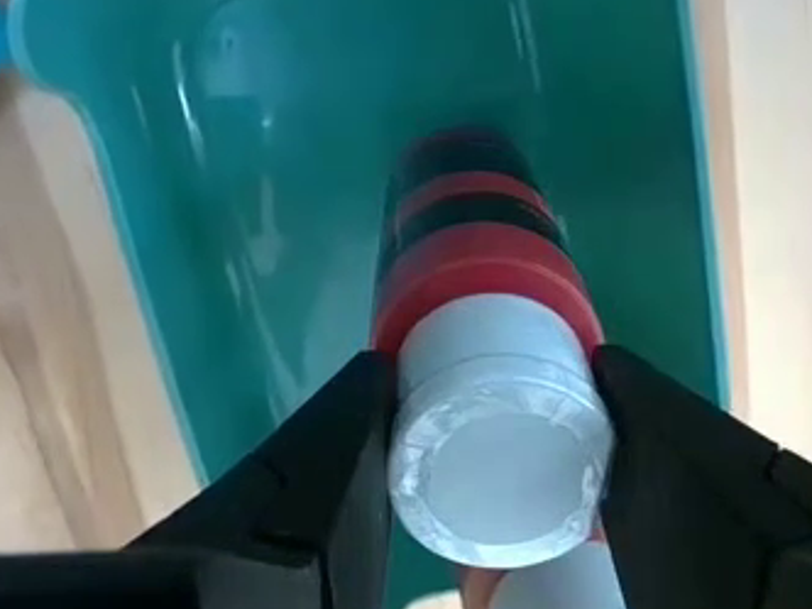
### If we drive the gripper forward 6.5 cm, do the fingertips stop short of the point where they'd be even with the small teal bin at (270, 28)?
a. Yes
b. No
a

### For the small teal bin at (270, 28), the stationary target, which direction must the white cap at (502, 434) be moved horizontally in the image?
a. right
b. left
b

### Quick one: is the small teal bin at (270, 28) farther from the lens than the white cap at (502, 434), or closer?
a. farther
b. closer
a

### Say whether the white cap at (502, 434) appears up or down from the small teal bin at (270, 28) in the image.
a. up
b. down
b

